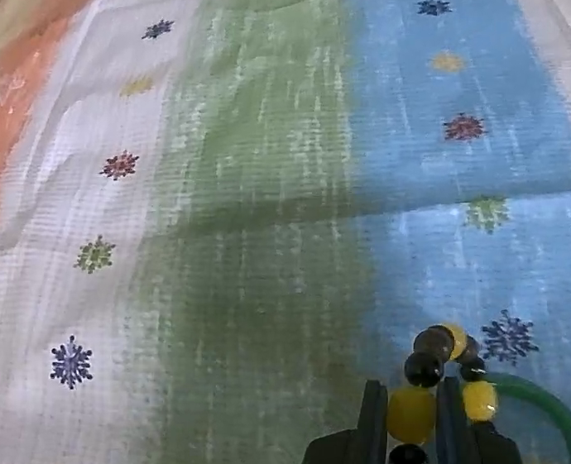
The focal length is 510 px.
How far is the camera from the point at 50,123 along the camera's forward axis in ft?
1.00

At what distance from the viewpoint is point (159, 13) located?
1.148ft

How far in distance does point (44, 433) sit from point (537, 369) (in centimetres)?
20.6

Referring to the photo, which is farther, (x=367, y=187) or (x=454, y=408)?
(x=367, y=187)

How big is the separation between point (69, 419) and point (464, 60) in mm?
274

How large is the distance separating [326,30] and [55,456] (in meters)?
0.28

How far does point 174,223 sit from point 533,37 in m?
0.24

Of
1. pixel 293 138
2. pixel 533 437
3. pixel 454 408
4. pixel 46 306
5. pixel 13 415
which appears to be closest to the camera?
pixel 454 408

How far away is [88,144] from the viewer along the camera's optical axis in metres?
0.28

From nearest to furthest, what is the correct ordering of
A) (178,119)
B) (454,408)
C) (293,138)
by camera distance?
(454,408)
(293,138)
(178,119)

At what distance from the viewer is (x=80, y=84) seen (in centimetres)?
32.0

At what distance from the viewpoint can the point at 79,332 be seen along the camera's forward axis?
8.51 inches

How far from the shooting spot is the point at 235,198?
243 millimetres

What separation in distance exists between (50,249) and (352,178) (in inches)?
6.23

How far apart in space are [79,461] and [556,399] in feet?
0.62

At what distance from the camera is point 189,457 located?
0.581 ft

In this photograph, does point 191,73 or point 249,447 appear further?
point 191,73

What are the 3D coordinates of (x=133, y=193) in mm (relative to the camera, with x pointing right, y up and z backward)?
(-80, 21, -258)

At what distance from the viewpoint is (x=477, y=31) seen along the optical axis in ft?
0.93

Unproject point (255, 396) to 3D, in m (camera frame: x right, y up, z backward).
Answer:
(-0.013, -0.062, -0.188)

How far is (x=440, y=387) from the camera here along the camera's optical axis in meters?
0.11

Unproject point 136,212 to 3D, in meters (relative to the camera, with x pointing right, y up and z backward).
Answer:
(-0.076, 0.010, -0.250)

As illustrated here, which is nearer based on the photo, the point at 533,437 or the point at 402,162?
the point at 533,437
